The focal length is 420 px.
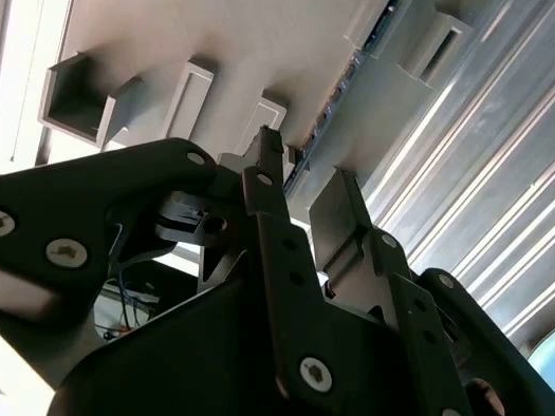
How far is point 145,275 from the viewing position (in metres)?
1.24

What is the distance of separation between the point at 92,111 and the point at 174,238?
0.597 ft

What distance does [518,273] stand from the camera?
0.33 meters

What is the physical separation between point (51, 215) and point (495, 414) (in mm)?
103

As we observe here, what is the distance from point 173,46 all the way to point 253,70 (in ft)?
0.16

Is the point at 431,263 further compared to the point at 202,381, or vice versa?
the point at 431,263

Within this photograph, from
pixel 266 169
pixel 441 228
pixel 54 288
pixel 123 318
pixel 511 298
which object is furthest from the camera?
pixel 123 318

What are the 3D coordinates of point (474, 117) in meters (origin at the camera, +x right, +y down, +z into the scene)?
(0.125, -0.058, 0.266)

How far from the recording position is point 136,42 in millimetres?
240

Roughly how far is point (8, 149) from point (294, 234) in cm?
27.2

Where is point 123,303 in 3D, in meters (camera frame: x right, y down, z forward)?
(-0.431, 0.267, 1.165)

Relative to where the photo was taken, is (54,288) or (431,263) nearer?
(54,288)

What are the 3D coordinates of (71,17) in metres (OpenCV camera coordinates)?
(-0.118, -0.109, 0.234)

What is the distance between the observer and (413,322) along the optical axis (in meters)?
0.09

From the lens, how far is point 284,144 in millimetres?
272

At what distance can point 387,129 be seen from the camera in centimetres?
26.6

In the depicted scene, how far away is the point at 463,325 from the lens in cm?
11.2

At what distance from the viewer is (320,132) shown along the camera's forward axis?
262 mm

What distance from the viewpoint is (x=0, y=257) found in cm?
6.3

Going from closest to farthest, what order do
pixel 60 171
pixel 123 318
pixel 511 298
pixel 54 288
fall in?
pixel 54 288 < pixel 60 171 < pixel 511 298 < pixel 123 318

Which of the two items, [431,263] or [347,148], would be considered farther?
[431,263]

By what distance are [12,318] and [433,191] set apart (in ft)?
0.91
